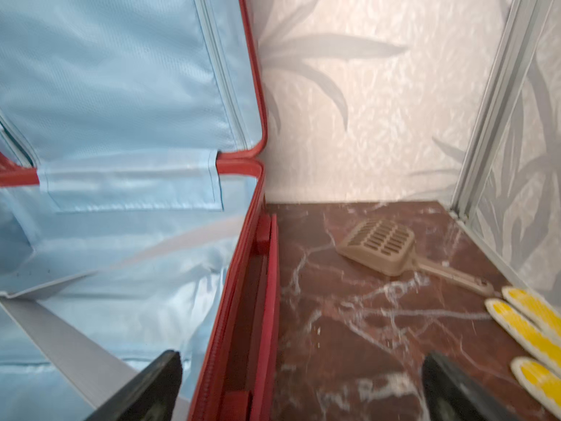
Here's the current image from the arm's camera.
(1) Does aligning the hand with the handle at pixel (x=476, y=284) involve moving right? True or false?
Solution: true
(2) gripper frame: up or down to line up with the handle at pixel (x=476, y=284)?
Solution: down
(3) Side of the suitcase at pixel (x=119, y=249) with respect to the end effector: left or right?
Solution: left
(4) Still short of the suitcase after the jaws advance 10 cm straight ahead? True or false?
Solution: true
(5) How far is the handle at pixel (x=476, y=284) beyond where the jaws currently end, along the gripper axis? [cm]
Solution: 17.8 cm
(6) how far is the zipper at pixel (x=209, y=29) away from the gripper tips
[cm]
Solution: 32.4 cm
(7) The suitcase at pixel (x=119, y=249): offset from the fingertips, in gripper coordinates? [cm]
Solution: 26.7 cm to the left, 10.9 cm down, 24.0 cm forward
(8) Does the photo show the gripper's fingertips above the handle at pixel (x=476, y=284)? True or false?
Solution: false
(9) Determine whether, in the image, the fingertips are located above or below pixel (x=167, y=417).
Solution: above
